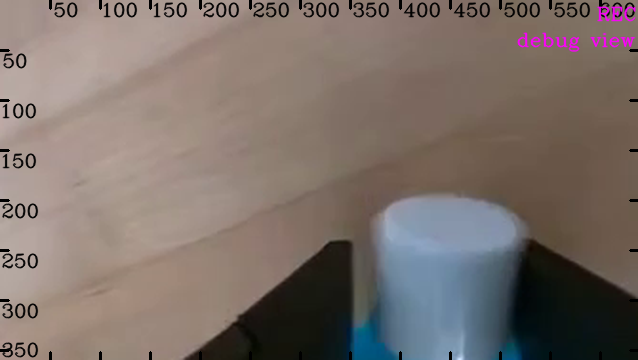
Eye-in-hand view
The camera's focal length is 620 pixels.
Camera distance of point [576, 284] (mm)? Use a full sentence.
Point [576, 284] lies at roughly 83 mm from the camera.

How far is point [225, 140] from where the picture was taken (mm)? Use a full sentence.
The z-distance from the camera to point [225, 140] is 109 mm.

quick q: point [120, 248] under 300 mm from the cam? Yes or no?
Yes.

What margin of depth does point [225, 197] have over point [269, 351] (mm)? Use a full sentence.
The depth of point [225, 197] exceeds that of point [269, 351] by 44 mm.

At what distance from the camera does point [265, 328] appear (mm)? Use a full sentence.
In camera coordinates, point [265, 328] has a depth of 72 mm.

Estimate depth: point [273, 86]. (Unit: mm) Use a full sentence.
In this image, the depth of point [273, 86] is roughly 104 mm.

